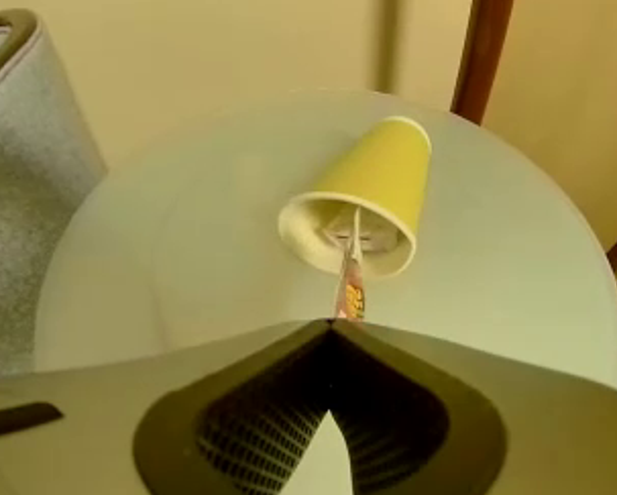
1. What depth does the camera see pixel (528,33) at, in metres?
0.506 m.
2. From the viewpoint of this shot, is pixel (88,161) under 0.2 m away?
No.
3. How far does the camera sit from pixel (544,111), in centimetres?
56.3 cm.
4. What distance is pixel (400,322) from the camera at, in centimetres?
21.4 cm.
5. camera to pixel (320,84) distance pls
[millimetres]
646 mm.
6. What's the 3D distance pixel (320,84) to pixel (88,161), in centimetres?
51.1 cm.
